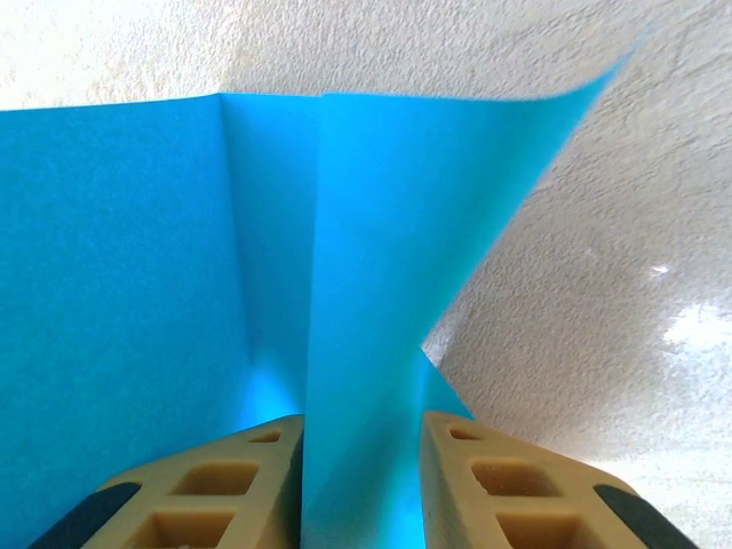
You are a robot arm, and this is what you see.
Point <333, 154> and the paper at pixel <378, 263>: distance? 0.020 meters.
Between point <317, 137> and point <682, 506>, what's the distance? 0.097 meters.
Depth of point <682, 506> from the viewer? 0.085 meters.
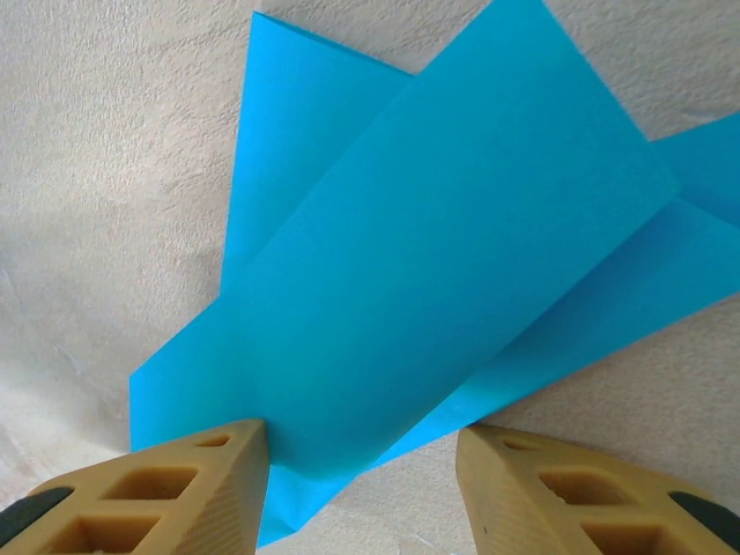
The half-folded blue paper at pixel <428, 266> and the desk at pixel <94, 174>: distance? 0.088 meters.
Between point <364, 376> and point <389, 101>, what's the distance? 0.041 meters.
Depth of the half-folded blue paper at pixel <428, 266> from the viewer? 0.060 meters.
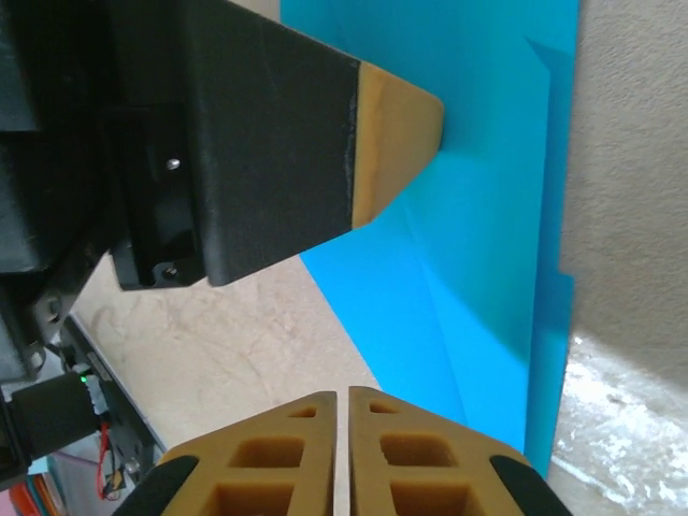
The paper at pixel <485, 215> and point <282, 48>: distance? 0.069 meters.
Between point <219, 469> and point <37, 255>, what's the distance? 0.041 meters.
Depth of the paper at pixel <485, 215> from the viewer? 0.114 meters.
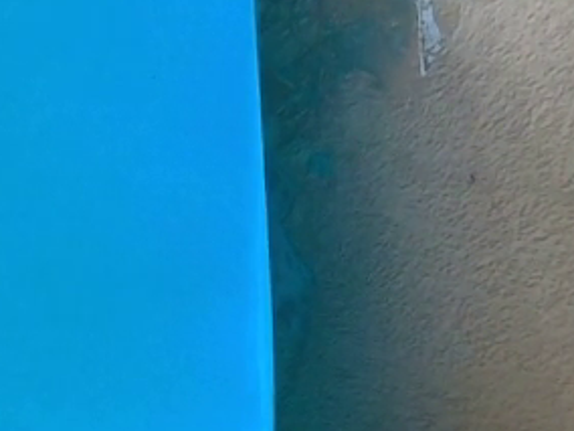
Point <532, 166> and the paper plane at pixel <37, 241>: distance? 0.066 meters.
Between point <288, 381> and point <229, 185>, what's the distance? 0.033 meters.
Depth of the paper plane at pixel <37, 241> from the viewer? 0.108 meters.
